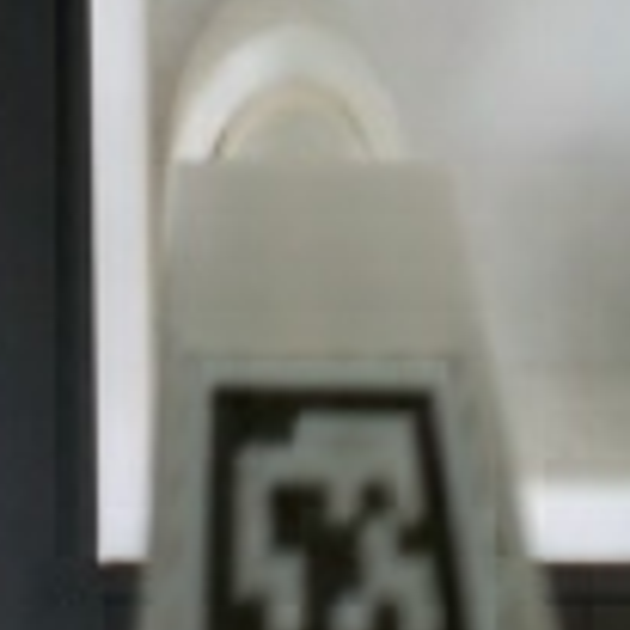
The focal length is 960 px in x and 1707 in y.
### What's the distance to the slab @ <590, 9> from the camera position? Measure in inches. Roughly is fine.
6 in

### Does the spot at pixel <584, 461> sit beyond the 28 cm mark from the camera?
no

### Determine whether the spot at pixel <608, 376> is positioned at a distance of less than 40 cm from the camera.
yes

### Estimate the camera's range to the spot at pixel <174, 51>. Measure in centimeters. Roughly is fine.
15 cm

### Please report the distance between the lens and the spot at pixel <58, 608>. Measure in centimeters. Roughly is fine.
17 cm

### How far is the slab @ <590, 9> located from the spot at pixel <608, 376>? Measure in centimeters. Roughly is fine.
3 cm

